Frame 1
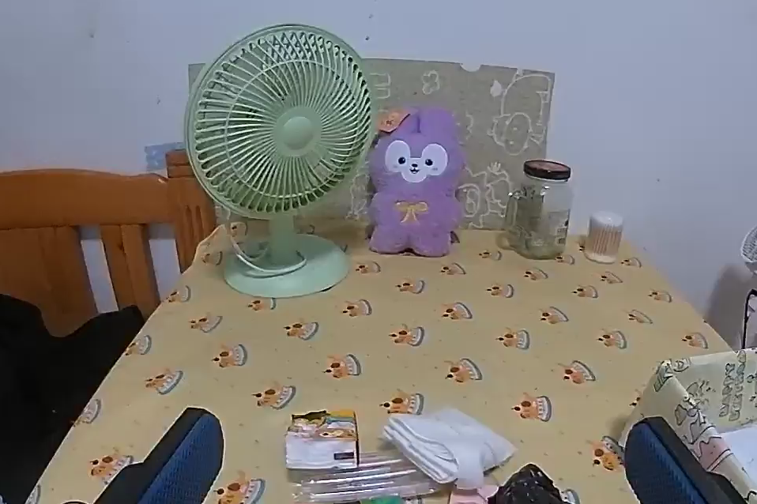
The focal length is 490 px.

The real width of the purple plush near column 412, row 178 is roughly thirteen centimetres.
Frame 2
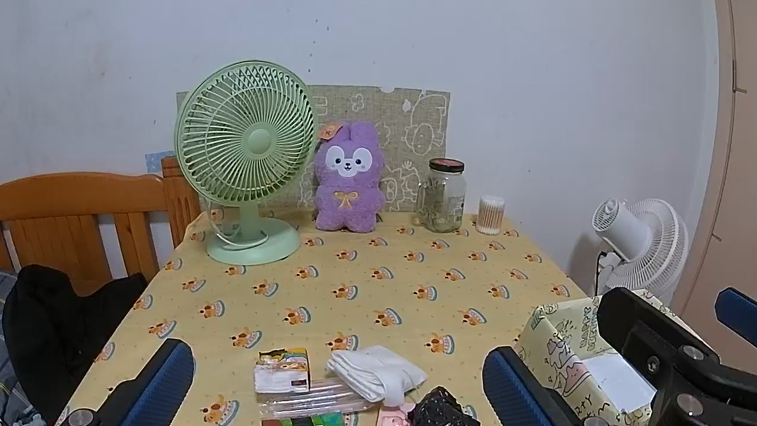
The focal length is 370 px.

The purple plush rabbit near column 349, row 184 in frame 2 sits sixty-nine centimetres from the camera.
